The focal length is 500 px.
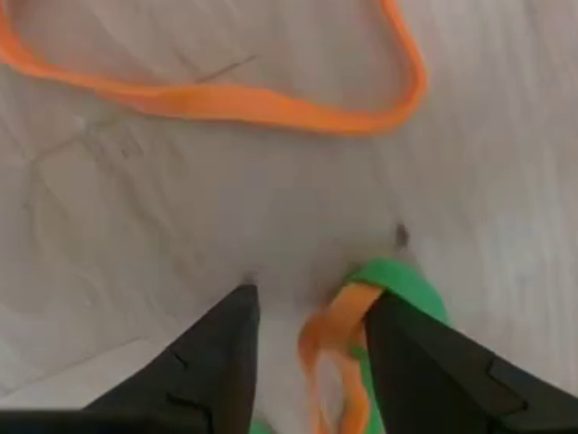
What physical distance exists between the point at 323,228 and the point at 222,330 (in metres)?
0.034

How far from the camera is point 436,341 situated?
80mm

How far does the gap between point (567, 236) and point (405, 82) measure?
5.2 cm

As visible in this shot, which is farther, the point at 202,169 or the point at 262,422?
the point at 262,422

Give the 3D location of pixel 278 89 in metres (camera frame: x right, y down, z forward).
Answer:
(-0.002, -0.023, 0.091)

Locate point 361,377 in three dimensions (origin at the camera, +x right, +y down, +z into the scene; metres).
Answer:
(0.017, 0.037, 0.117)

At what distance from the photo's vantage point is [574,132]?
102 millimetres

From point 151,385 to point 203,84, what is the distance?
0.172 ft

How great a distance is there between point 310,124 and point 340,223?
2.2 cm

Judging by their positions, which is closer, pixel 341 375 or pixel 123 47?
pixel 123 47

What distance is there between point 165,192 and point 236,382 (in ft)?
0.136

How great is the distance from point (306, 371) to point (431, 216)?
0.150ft

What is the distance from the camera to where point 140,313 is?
4.18 inches

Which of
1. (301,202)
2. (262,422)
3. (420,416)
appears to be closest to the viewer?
(420,416)

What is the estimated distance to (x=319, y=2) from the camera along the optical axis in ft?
0.283

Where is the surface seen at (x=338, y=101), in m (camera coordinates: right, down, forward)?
(0.009, -0.021, 0.094)

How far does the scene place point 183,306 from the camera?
0.107m

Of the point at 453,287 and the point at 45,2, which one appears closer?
the point at 45,2

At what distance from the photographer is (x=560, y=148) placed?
4.05 inches

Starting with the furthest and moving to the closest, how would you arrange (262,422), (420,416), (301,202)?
(262,422), (301,202), (420,416)

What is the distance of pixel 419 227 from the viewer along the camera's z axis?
0.106 meters

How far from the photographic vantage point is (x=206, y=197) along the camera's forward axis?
9.8 cm

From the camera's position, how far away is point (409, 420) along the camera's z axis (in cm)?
8.4
